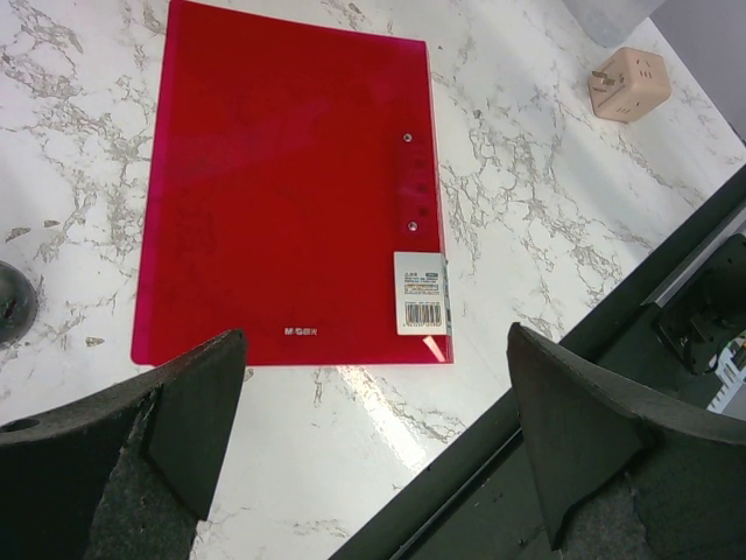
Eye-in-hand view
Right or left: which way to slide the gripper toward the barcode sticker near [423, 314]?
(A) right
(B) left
A

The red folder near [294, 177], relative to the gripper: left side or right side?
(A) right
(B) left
B

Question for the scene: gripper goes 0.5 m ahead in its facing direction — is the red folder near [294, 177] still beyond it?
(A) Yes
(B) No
B

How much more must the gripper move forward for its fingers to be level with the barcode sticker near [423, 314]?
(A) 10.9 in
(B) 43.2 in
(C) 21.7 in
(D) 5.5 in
D

